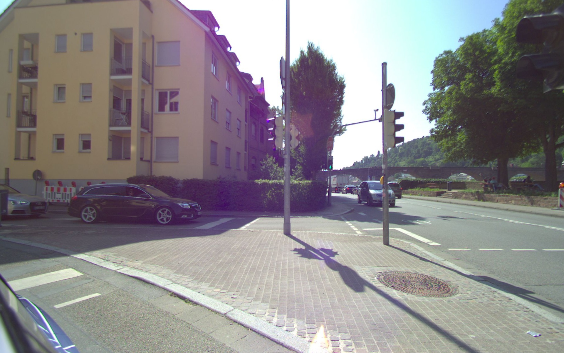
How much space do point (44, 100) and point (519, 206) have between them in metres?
29.2

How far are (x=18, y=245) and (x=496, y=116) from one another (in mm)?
33408

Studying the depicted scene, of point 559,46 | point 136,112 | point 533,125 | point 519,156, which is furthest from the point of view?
point 519,156

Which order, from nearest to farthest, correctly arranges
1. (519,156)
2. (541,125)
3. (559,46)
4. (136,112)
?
1. (559,46)
2. (136,112)
3. (541,125)
4. (519,156)

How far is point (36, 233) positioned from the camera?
7.86m

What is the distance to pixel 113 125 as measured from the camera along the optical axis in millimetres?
16735

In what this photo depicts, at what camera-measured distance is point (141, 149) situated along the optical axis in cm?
1745

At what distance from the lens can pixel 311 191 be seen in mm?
15148

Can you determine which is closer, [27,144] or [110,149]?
[110,149]

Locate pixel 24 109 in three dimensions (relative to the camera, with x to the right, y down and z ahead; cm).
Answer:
(-1614, -407, 1871)

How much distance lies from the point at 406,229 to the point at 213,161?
13.1 m

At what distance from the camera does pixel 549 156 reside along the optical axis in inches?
931

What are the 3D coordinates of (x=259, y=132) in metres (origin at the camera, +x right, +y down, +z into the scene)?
(-2.01, -4.63, 32.44)

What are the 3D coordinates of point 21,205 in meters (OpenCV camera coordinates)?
(-9.60, 1.08, 10.99)

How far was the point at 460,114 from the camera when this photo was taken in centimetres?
2485

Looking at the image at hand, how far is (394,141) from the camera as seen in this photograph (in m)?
6.53

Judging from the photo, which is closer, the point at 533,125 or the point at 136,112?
the point at 136,112

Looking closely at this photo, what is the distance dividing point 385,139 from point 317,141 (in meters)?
12.8

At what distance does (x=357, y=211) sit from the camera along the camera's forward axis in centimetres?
1589

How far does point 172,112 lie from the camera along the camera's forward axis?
2061 cm

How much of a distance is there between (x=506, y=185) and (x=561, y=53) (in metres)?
33.2

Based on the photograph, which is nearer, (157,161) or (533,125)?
(157,161)

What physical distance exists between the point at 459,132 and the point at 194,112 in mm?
25749
